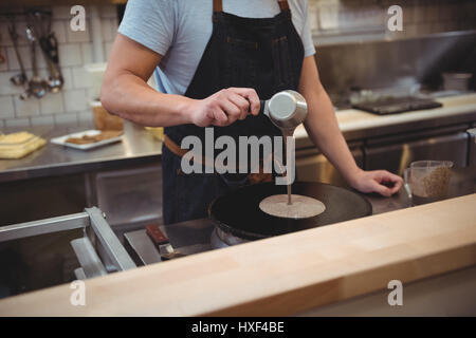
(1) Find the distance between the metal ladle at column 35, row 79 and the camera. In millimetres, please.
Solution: Roughly 3195 mm from the viewpoint.
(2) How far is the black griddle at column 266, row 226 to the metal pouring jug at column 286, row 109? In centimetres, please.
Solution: Somewhere around 28.8 cm.
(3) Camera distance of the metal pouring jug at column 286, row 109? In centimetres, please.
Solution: I'd estimate 176.5 cm.
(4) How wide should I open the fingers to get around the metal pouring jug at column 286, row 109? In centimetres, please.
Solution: I'd put it at 9.3 cm.
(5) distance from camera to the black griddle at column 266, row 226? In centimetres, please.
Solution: I'd estimate 180.8 cm.
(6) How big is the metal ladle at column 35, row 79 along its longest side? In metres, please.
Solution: 0.309 m.
